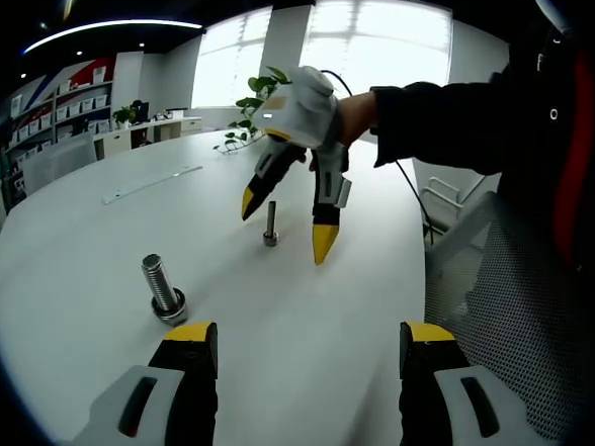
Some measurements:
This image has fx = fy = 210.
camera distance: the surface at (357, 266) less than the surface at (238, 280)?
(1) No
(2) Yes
(1) No
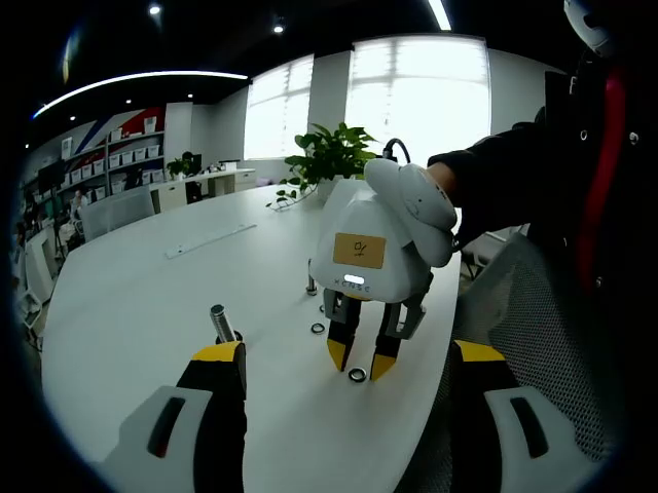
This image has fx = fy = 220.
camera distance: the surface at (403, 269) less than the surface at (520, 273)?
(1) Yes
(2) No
(1) Yes
